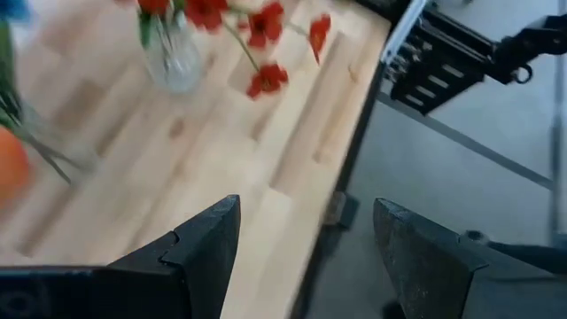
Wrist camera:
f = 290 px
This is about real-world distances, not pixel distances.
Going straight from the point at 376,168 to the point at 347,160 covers 110.0 cm.
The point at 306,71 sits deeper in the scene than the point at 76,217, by 14.7 cm.
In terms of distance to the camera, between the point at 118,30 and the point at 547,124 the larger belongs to the point at 547,124.
